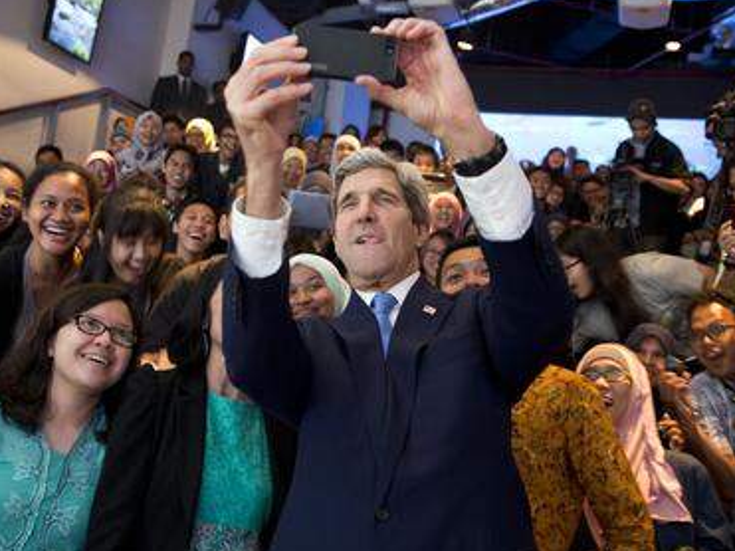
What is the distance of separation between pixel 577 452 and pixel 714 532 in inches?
35.1

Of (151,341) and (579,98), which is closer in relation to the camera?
(151,341)

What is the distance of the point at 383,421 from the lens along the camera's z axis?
4.40 feet

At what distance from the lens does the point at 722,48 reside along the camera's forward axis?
1115 cm

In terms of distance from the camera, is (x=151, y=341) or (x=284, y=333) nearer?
(x=284, y=333)

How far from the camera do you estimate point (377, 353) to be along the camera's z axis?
142 cm

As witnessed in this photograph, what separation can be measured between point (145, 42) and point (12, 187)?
23.2ft

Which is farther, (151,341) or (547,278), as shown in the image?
(151,341)

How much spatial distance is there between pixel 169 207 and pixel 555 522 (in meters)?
3.99

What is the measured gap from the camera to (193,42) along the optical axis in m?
10.1

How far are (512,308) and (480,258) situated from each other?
1384 mm

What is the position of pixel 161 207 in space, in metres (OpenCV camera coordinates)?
(-0.83, -0.28, 3.31)

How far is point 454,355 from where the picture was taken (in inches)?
53.5

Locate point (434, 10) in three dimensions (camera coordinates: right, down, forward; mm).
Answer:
(783, -3072, 9440)

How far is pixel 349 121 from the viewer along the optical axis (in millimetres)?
13199

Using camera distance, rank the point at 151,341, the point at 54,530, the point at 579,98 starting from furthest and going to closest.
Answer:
the point at 579,98, the point at 151,341, the point at 54,530

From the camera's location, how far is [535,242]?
4.07ft

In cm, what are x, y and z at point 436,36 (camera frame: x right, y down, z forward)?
(11, -37, 126)

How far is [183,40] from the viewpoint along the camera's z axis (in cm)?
996

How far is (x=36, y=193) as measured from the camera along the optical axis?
2947mm

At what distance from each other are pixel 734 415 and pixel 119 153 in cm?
548

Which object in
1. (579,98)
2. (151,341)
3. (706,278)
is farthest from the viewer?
(579,98)

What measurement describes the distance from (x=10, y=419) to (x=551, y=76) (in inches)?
487
